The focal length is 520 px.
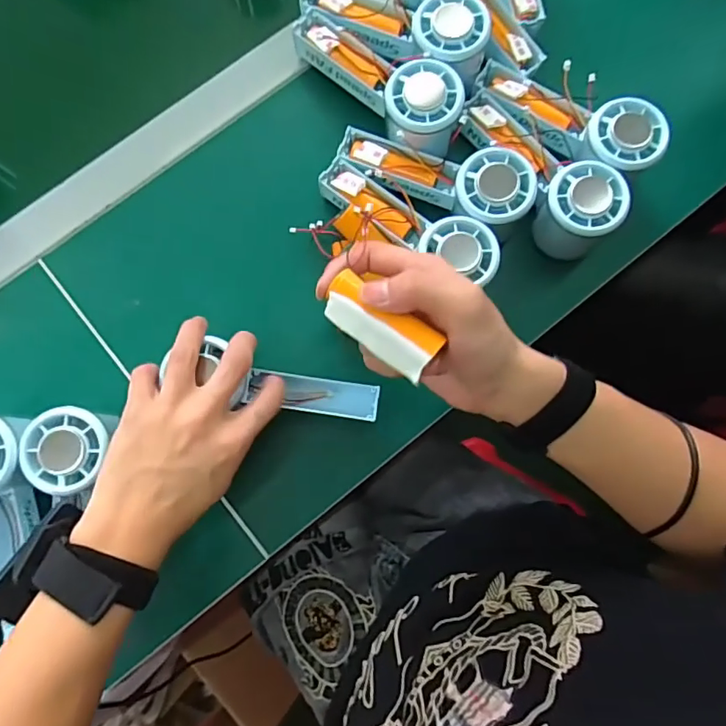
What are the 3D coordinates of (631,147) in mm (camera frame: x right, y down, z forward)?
(197, -158, 388)

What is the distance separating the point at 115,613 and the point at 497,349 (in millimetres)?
250

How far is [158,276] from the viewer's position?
42.9 centimetres

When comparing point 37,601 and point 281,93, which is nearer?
point 37,601

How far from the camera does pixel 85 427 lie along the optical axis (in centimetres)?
35.3

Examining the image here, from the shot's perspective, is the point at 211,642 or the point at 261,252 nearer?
the point at 261,252

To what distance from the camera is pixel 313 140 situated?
0.456 meters

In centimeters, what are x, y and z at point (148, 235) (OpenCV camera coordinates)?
(-17.5, -10.4, 42.8)

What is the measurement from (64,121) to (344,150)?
72.9cm

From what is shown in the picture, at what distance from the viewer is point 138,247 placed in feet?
1.398

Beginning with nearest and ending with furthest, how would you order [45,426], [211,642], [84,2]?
[45,426], [211,642], [84,2]

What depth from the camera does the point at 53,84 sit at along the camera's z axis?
85.9 centimetres

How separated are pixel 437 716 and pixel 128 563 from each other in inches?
8.12

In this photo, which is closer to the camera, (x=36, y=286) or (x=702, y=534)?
(x=702, y=534)

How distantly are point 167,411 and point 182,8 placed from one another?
0.955m

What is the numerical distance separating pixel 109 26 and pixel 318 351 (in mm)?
799

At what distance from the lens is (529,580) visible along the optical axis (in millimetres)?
362

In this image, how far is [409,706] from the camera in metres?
0.342

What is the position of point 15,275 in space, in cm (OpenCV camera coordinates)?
(-27.6, -6.9, 41.5)

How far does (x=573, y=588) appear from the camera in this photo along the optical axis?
13.34 inches

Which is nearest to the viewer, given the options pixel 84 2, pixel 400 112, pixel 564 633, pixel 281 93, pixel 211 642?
pixel 564 633

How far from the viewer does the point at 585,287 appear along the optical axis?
442 mm

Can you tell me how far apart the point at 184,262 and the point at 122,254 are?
48mm
